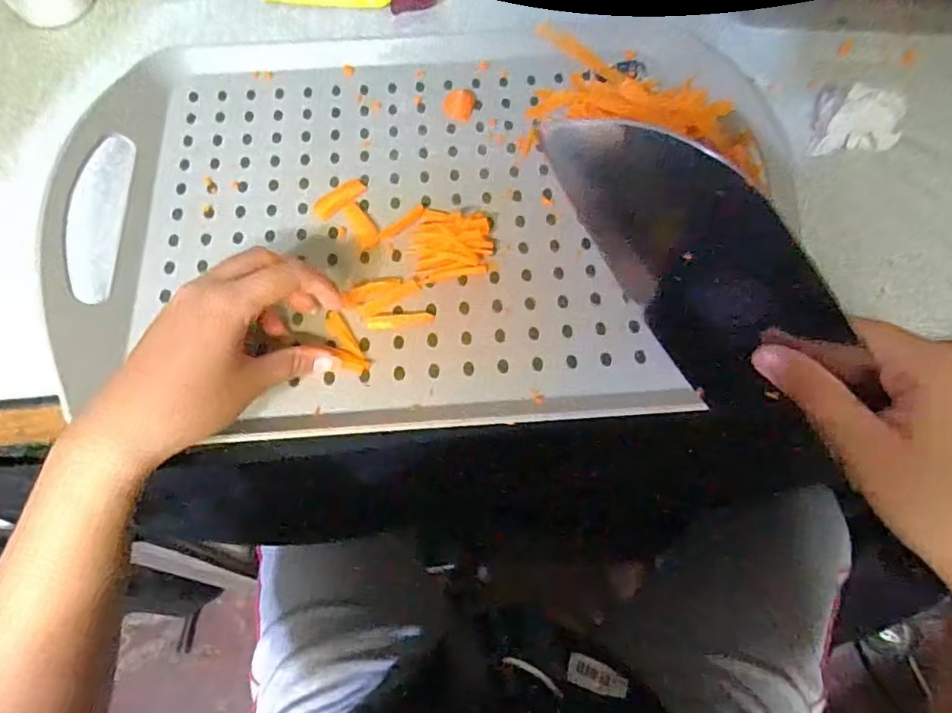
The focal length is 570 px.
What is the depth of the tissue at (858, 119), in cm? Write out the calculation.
Edge pixels: (812, 116), (905, 115)
True size ≈ 6.4 cm
Size in pixels = sqrt((905 - 812)^2 + (116 - 115)^2) = 93 px
Depth = focal length * true size / size in pixels = 570 * 6.4 / 93 = 39.2 cm
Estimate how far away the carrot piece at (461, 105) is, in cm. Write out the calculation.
Edge pixels: (459, 89), (459, 122)
True size ≈ 2.4 cm
Size in pixels = 122 - 89 = 33 px
Depth = focal length * true size / size in pixels = 570 * 2.4 / 33 = 41.5 cm
